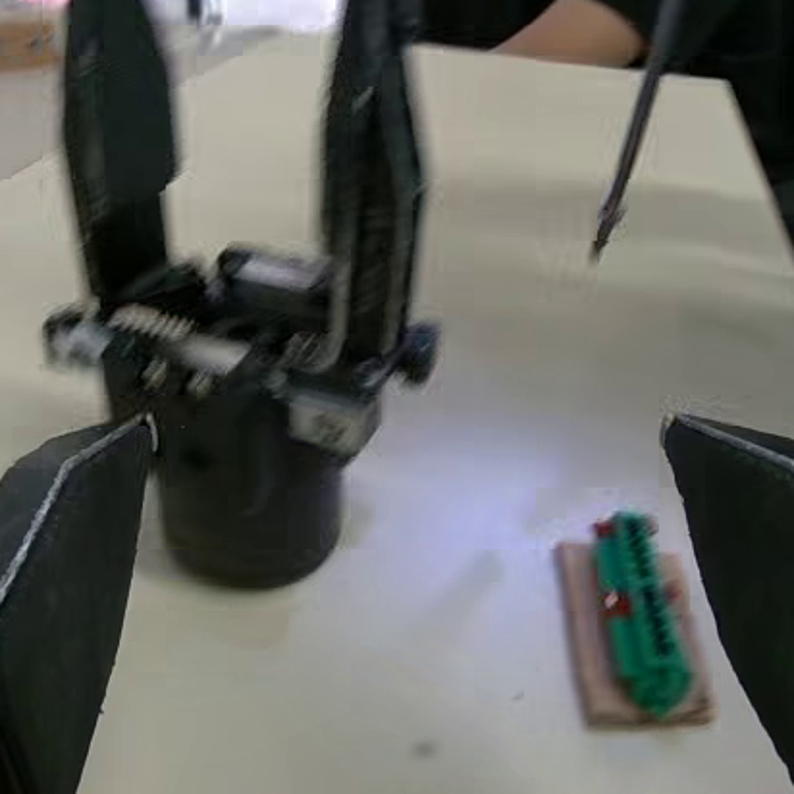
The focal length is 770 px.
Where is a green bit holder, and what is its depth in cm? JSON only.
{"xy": [652, 665], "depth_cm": 15.7}
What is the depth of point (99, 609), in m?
0.081
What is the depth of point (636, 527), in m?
0.186
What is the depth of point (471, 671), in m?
0.171
